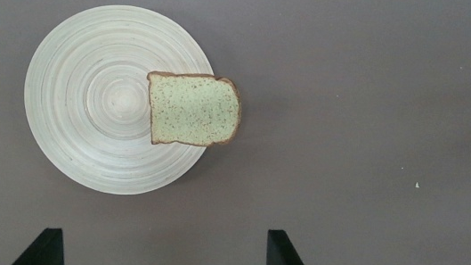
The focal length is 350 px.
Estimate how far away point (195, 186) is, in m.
0.601
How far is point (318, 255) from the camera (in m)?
0.632
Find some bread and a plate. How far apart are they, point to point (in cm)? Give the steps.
Bread: at (195, 106), depth ≈ 51.7 cm
Plate: at (85, 88), depth ≈ 54.7 cm
Offset across the image ≈ 17.5 cm
Depth offset = 54.7 - 51.7 = 3.0 cm
Straight-line distance = √(offset across the image² + depth offset²) = √(17.5² + 3.0²) = 17.8 cm
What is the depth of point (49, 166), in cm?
59.0
